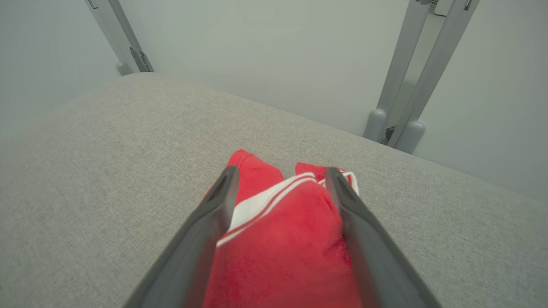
Give the depth of point x=464, y=247 relative to the camera.
Answer:
7.7 in.
Give the depth of point x=221, y=151 relative to the camera.
Answer:
11.3 in.
Give the depth of point x=46, y=160 relative to the camera.
Answer:
11.5 in.
Give the depth of point x=467, y=288 relative to the camera.
Answer:
6.7 in.
